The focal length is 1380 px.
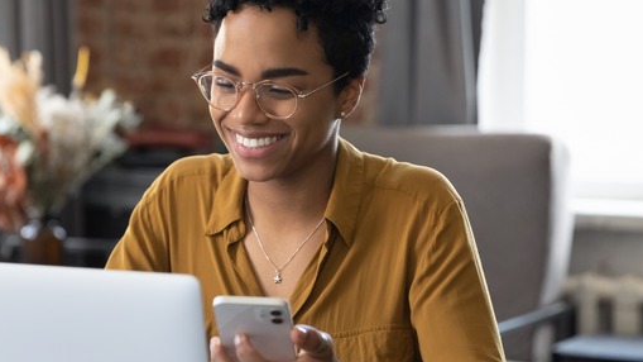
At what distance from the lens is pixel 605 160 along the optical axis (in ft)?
14.4

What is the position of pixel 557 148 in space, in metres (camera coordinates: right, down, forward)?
(0.65, -0.09, 3.85)

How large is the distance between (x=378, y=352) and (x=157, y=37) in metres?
3.24

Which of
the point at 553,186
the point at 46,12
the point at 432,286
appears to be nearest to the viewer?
the point at 432,286

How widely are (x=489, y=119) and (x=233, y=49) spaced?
268 centimetres

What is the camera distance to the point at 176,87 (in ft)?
16.4

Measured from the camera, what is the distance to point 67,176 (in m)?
4.16

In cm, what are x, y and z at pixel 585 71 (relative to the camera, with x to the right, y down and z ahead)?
(84, -35, 441)

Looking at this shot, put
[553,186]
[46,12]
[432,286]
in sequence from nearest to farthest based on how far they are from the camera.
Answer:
[432,286], [553,186], [46,12]

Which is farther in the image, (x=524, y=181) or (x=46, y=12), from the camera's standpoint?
(x=46, y=12)

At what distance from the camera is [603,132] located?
439cm

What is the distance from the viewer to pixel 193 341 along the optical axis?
133 centimetres

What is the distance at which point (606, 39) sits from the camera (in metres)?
4.36

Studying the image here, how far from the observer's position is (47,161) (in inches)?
162

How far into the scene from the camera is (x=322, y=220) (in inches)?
79.9

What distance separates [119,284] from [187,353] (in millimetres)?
98

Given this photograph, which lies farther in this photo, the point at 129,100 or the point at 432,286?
the point at 129,100

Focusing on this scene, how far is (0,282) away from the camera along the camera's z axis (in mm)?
1418

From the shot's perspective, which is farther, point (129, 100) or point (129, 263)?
point (129, 100)

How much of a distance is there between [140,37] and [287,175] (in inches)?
123

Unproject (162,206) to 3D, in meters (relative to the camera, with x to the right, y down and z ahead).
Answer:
(-0.24, 0.04, 2.11)

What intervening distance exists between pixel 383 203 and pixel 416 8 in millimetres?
2385

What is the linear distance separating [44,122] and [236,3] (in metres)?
2.27
